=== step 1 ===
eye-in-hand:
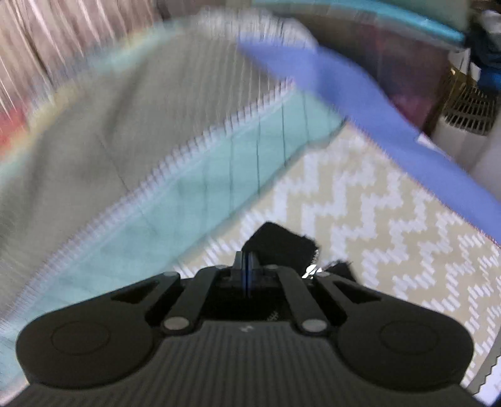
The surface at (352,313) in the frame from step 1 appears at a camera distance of 5.7 centimetres.
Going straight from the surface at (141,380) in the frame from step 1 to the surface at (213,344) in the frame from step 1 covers 2.0 centimetres.
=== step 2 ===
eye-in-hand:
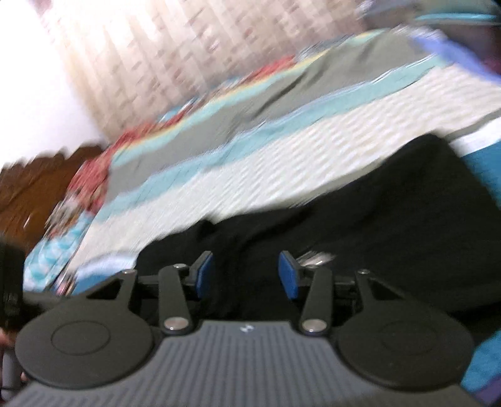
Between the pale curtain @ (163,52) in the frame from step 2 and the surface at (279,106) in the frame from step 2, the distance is 107.6 centimetres.
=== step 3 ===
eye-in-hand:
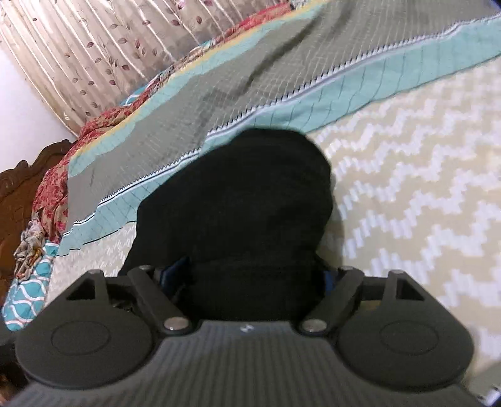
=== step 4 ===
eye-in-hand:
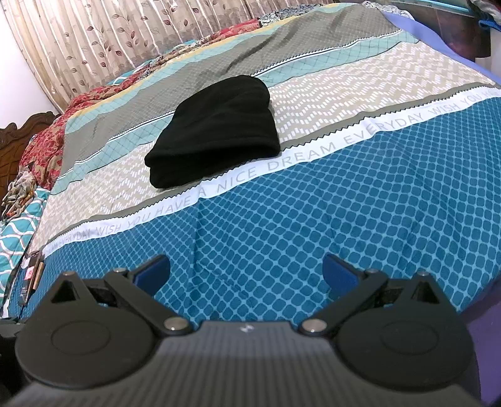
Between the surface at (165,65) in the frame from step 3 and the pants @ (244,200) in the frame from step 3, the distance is 118.6 centimetres.
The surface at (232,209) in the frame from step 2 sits 38.9 centimetres from the camera.
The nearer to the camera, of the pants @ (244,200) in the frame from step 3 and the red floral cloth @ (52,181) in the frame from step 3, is the pants.
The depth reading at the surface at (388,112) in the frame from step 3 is 20.9 centimetres.
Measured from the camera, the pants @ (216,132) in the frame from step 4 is 32.1 centimetres away.
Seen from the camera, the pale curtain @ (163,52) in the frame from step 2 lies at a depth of 118.8 centimetres.
